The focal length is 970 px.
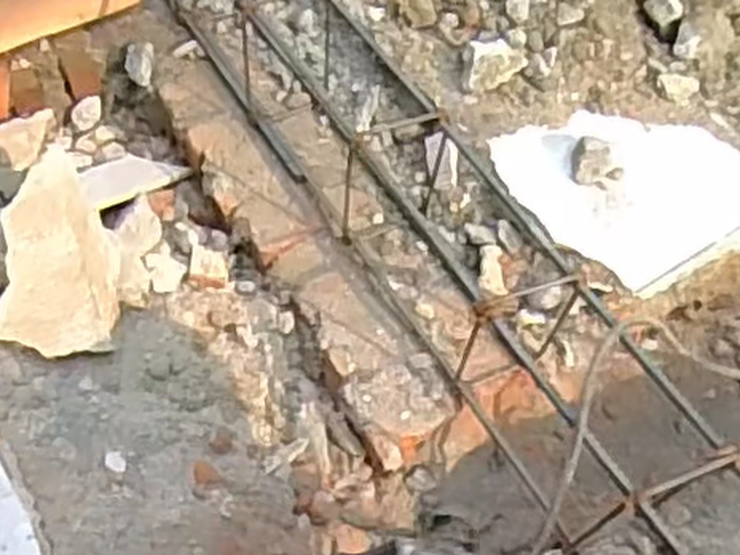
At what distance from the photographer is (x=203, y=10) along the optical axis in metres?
1.226

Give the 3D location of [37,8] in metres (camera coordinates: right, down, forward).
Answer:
(-0.405, -0.328, 1.169)

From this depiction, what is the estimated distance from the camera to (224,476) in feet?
3.014

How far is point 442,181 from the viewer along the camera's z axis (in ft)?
3.449

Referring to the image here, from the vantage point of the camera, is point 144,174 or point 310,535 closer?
point 310,535

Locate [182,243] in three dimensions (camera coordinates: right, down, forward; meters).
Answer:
(-0.210, -0.038, 1.082)

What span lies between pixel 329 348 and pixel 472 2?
17.02 inches

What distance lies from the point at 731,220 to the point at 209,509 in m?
0.585

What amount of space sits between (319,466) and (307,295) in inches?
6.97

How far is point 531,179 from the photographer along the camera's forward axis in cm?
102.3

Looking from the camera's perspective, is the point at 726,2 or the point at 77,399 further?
the point at 726,2

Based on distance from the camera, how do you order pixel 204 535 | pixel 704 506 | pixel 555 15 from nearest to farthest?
pixel 204 535 → pixel 704 506 → pixel 555 15

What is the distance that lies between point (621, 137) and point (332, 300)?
35.2 centimetres

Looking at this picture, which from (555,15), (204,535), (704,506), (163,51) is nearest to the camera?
(204,535)

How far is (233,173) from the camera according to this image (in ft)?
3.572

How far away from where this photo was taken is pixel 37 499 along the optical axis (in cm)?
83.7

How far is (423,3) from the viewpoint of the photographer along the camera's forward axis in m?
1.123

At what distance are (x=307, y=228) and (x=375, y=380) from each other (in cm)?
19.6

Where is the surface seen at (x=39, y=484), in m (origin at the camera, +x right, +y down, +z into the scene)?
(-0.293, 0.183, 0.850)

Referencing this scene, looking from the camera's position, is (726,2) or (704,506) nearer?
(704,506)

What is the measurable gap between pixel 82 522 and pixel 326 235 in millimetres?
388

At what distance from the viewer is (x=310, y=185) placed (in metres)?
1.070

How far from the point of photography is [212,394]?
98.4 cm
